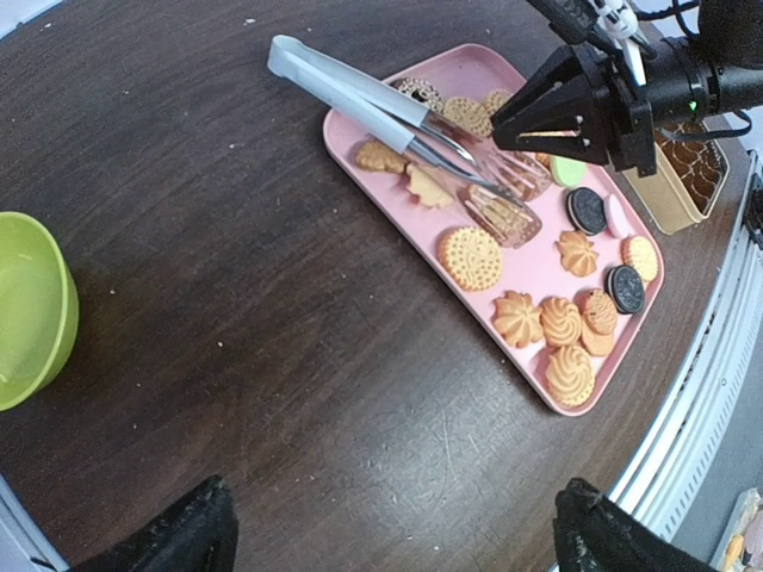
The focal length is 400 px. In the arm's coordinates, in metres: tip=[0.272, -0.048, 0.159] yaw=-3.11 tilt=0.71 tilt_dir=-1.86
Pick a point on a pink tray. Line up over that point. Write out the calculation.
Pink tray: pixel (470, 70)
Going straight down, the gripper lands at: (330, 441)
Gap right in the image ≈ 0.113 m
Gap up in the image ≈ 0.325 m
Image right, in the arm's axes = (cos(yaw), sin(yaw)) = (cos(-3.11), sin(-3.11)) = (-1.000, -0.032)
Image up, in the arm's axes = (-sin(yaw), cos(yaw)) = (0.032, -1.000)
Move = gap right * image right + gap up * image up = 0.113 * (-1.000, -0.032) + 0.325 * (0.032, -1.000) = (-0.103, -0.329) m
New position = tip + move = (0.272, -0.048) + (-0.103, -0.329) = (0.169, -0.377) m
Length of the move = sqrt((-0.103)^2 + (-0.329)^2) = 0.345 m
Lined up already (within 0.02 m)? 0.345 >= 0.02, so no
